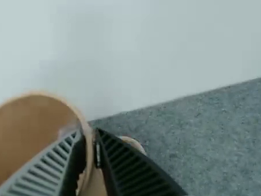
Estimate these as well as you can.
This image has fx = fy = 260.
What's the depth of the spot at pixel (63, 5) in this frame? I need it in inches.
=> 11.2 inches
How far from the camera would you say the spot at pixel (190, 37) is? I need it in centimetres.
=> 38.4 centimetres
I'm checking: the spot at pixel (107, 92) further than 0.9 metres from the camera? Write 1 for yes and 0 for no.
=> 0
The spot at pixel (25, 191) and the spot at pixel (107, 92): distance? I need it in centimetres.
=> 32.2 centimetres
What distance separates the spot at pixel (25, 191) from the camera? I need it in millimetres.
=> 82 millimetres
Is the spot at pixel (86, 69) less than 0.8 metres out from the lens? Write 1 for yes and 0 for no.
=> 1
